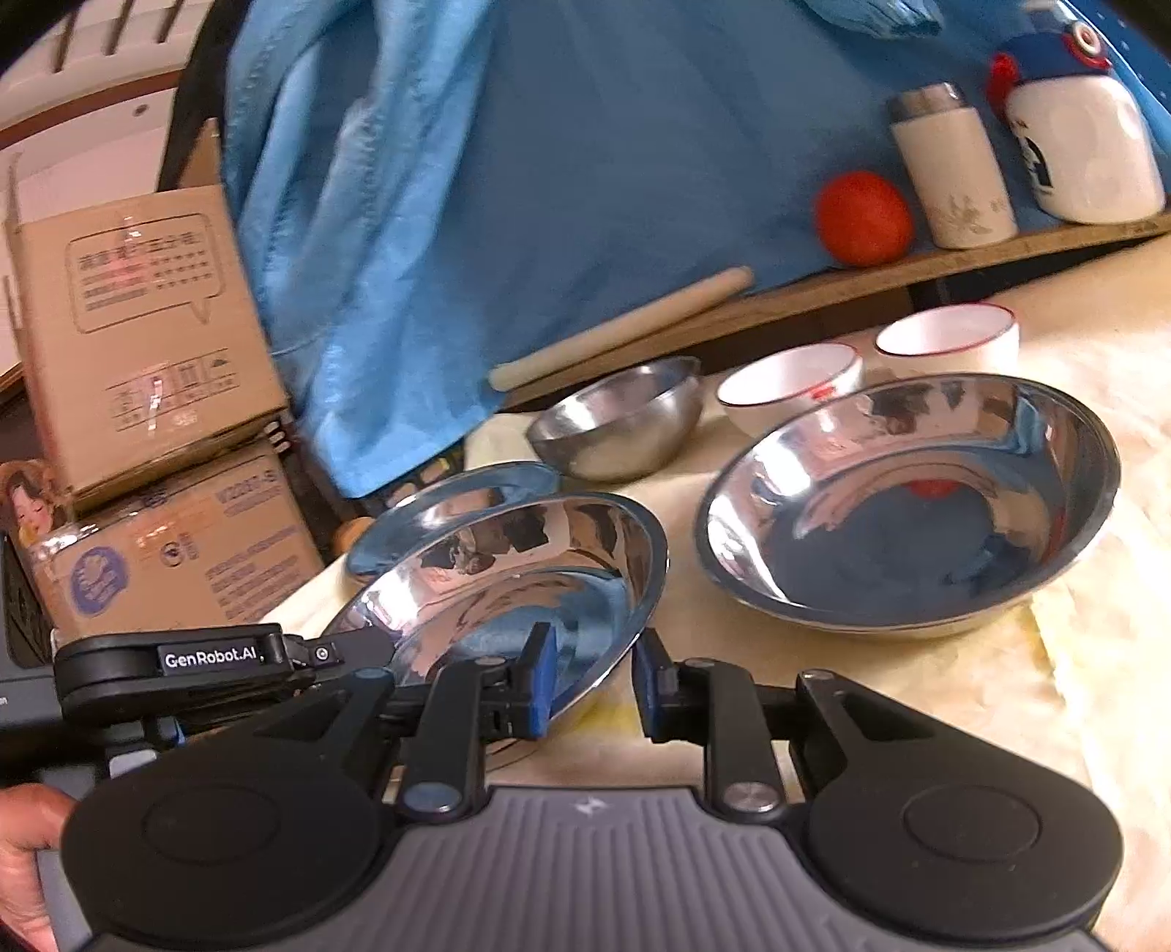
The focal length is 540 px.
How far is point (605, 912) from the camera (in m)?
0.039
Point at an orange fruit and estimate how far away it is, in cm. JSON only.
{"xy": [863, 216], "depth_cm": 28.7}
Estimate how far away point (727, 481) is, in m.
0.221
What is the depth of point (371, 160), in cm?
26.4
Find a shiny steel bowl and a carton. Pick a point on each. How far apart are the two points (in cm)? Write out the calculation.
Shiny steel bowl: at (628, 425), depth ≈ 30.7 cm
Carton: at (209, 547), depth ≈ 29.8 cm
Difference across the image ≈ 28.9 cm
Depth difference = 30.7 - 29.8 = 0.9 cm
Distance = √(difference across the image² + depth difference²) = √(28.9² + 0.9²) = 28.9 cm
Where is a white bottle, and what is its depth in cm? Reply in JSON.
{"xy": [941, 137], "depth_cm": 22.3}
